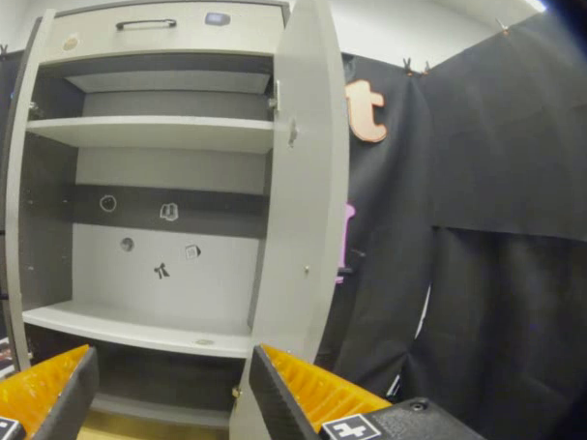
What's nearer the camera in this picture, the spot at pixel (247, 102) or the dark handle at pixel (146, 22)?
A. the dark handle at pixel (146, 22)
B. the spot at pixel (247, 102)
A
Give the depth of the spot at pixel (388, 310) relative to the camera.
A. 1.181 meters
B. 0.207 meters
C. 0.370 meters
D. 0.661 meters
A
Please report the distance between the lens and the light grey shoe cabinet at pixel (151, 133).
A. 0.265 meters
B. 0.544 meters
B
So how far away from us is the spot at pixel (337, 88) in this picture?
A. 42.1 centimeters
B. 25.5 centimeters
B
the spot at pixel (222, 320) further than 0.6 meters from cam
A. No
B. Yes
B
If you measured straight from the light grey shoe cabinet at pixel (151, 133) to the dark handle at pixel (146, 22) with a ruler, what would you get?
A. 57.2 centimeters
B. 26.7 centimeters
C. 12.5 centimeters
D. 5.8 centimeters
B
